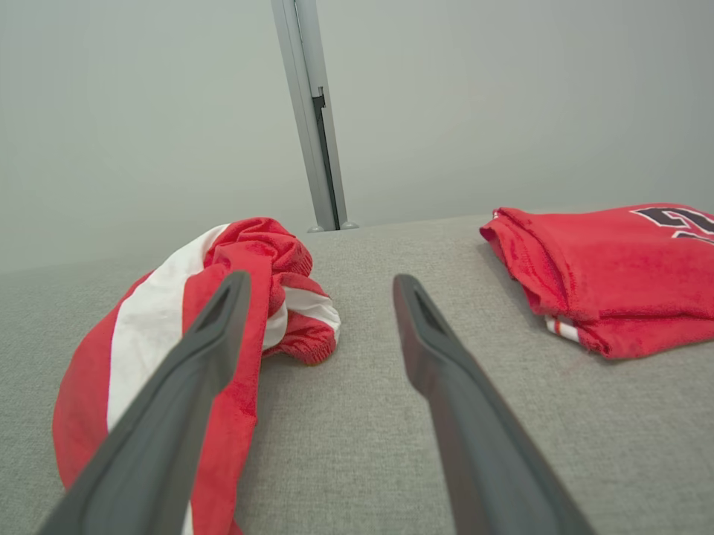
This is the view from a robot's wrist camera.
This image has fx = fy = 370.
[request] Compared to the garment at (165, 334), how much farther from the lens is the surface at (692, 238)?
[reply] 3.9 in
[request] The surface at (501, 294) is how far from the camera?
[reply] 11.4 in
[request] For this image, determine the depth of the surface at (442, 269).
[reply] 12.9 in
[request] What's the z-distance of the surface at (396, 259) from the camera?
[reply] 13.9 in
